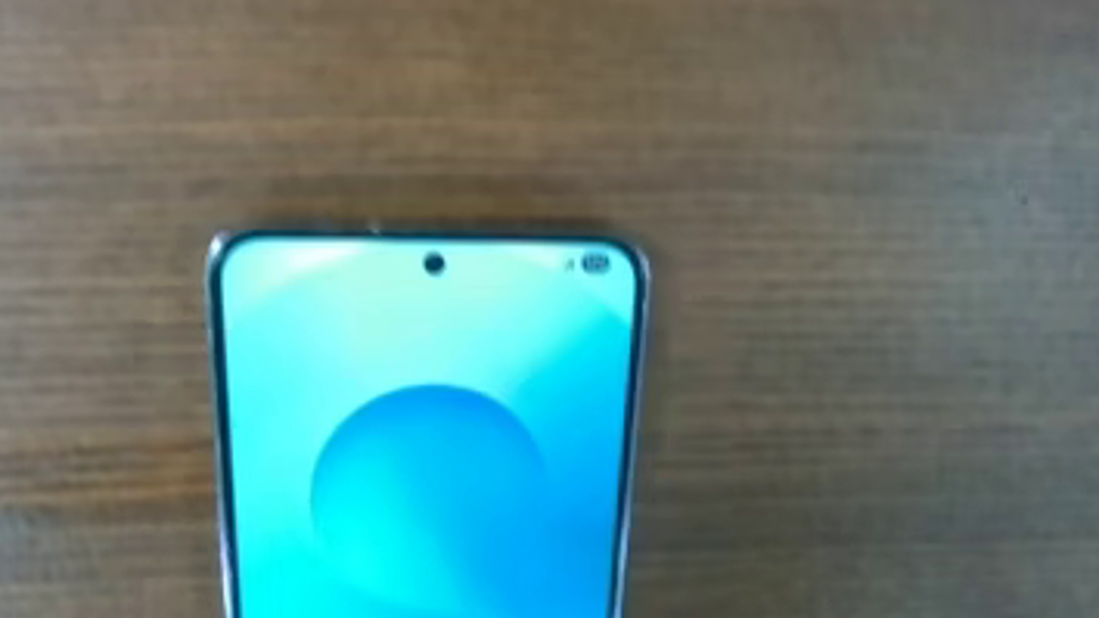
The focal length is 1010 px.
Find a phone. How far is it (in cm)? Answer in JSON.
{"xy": [423, 355], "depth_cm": 16.7}
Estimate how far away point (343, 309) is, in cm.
16.3
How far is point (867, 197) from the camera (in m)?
0.18
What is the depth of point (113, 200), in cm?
15.8
